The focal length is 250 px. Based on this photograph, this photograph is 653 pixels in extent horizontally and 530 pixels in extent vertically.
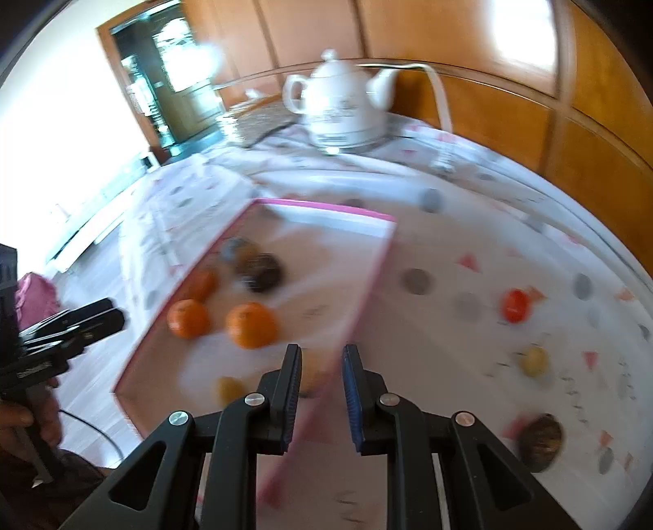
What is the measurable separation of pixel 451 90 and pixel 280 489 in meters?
0.561

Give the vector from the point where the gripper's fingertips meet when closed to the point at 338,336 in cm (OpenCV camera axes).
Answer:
(1.4, 0.7, 7.6)

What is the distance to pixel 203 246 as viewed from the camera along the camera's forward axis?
327 mm

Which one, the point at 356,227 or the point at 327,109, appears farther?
the point at 327,109

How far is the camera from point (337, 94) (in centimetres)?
32.2

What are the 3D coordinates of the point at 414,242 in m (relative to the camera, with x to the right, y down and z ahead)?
(0.099, -0.045, 0.252)

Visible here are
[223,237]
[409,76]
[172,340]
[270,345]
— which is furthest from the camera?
[409,76]

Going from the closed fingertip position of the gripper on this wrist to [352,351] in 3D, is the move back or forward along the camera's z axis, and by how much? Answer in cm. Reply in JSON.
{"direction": "back", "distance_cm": 2.6}

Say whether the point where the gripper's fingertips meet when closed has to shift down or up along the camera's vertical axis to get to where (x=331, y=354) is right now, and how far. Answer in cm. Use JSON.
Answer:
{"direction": "down", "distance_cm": 2.0}

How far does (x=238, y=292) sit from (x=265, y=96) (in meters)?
0.577

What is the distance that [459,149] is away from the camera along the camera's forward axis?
0.332m

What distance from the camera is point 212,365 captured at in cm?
21.2

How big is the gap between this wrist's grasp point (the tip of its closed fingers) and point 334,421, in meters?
0.078

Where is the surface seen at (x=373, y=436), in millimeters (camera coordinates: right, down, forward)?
(15, 42, 60)

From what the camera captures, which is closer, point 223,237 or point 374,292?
point 374,292

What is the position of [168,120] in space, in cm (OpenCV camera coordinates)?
(-247.5, -266.0, 286.1)

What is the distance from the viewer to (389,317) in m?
0.210

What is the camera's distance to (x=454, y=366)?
174mm

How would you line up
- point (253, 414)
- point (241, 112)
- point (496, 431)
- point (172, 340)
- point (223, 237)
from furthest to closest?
point (241, 112) → point (223, 237) → point (172, 340) → point (496, 431) → point (253, 414)

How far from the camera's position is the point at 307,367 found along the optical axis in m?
0.172

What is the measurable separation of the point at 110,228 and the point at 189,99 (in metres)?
2.694

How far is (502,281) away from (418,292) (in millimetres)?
96

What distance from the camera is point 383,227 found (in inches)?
9.61

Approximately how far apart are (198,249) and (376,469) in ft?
1.099

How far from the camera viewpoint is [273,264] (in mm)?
239

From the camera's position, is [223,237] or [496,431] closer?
[496,431]

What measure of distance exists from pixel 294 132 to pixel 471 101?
1.324ft
